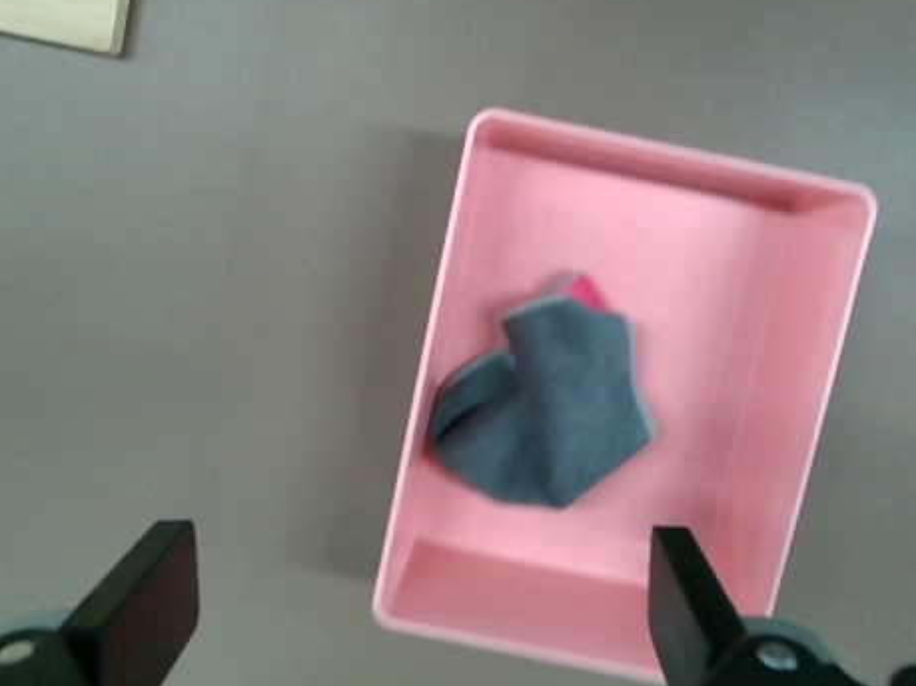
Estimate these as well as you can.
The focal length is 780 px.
is the cloth seen at (553, 411) over 100 mm wide
Return a boolean.
True
Find the distance between the cloth seen at (553, 411) and the camera. In millimeters, please.
Approximately 533 mm
From where this photo was taken, how far away is the bin seen at (777, 357), in millimeters?
Approximately 530 mm
Distance from the bin seen at (777, 357) to the cloth seen at (553, 411), in millimeters?
Approximately 158 mm
